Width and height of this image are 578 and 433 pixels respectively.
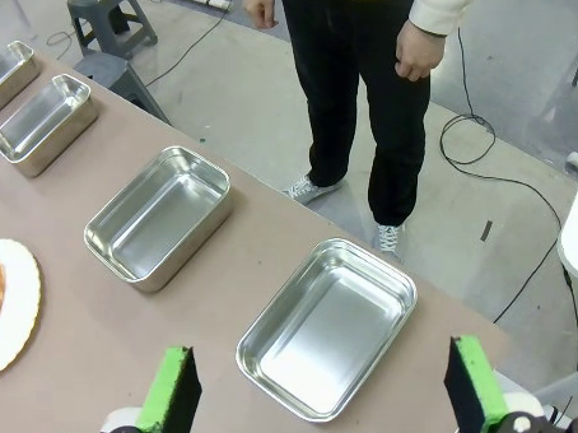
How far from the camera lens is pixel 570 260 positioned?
1.722ft

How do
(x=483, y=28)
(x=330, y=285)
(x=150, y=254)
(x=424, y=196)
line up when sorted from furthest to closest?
(x=483, y=28), (x=424, y=196), (x=150, y=254), (x=330, y=285)

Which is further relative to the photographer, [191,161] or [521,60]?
[521,60]

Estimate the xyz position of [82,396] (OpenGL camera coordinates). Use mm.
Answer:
(-257, -221, -499)

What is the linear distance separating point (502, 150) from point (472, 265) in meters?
0.547

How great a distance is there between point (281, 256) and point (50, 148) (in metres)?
0.434

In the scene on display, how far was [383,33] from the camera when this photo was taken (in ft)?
2.852

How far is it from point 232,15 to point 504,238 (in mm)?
1867

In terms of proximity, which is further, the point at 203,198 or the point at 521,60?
the point at 521,60

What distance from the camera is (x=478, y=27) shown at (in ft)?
6.989

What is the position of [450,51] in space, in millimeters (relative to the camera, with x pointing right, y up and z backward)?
(779, 807, -2046)

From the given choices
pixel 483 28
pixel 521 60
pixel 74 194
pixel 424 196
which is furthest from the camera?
pixel 483 28

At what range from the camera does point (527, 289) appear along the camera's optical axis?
140.2 centimetres

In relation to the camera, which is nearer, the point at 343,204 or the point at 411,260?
the point at 411,260

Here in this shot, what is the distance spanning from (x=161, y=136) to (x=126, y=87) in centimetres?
102.9

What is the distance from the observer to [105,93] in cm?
77.9

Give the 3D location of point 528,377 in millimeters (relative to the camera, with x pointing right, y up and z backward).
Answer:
(757, -506, -1250)

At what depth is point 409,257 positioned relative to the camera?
4.988 feet

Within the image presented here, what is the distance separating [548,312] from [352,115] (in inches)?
36.40

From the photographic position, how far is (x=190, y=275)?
57.0cm

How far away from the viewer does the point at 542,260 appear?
1451mm

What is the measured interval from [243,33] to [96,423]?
7.187 feet

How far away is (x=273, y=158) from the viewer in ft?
6.064
